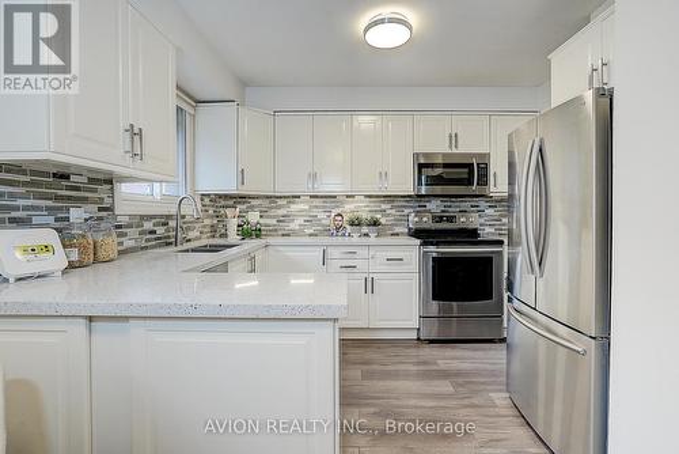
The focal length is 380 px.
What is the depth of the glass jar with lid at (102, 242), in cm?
191.4
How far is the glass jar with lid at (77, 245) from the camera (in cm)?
171.6
